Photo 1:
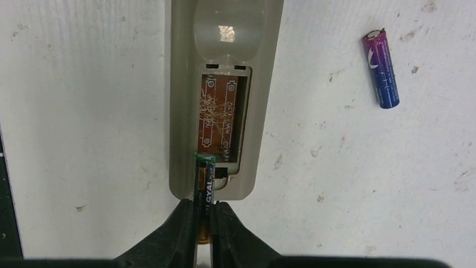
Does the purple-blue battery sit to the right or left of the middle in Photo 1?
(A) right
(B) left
(A)
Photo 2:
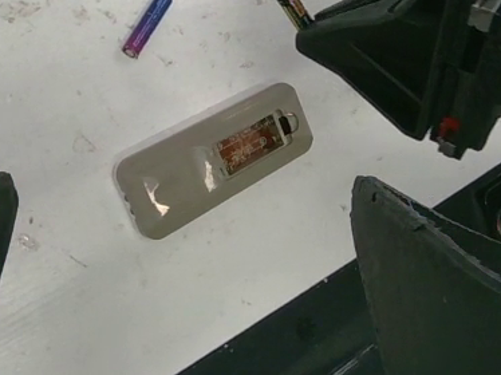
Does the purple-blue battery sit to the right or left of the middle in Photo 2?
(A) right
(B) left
(B)
